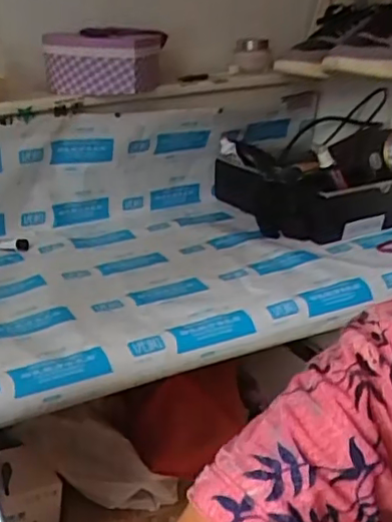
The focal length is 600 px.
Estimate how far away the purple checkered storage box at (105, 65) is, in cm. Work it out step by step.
Endpoints: (44, 60), (160, 60)
Actual span: about 18.0 cm
Span in pixels = 160 - 44 = 116 px
Depth = focal length * actual span / span in pixels = 600 * 18.0 / 116 = 93.1 cm
